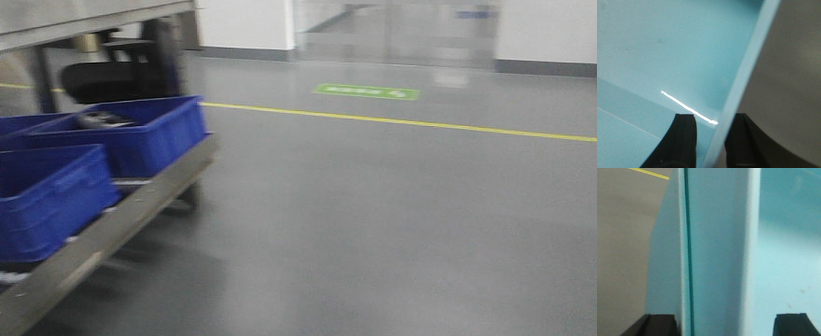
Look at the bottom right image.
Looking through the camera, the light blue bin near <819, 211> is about 24 centimetres away.
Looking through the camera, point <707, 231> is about 12 centimetres away.
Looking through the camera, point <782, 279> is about 22 centimetres away.
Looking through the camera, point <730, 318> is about 8 centimetres away.
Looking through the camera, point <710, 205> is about 12 centimetres away.
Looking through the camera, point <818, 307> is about 21 centimetres away.
